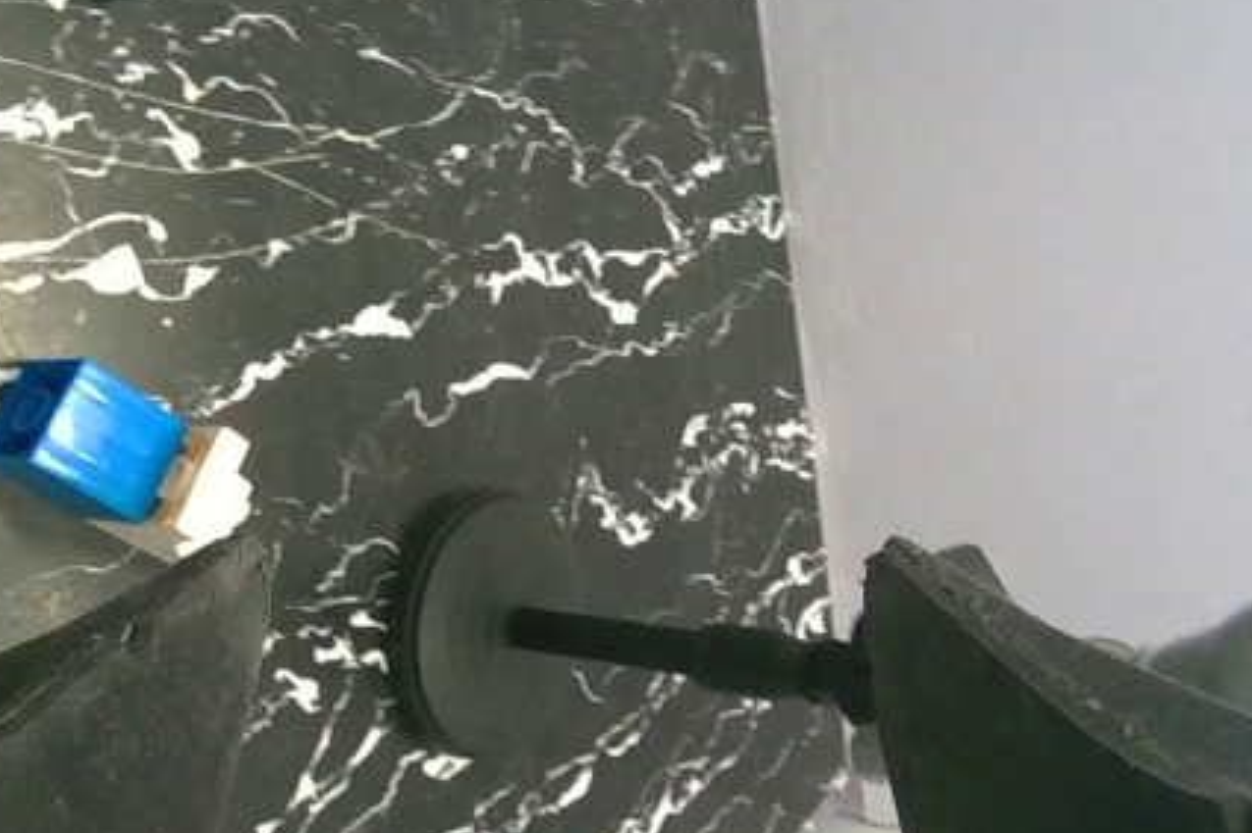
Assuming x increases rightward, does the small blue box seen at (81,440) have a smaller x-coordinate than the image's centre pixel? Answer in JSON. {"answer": "yes"}
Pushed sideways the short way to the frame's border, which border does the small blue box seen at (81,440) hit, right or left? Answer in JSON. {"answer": "left"}
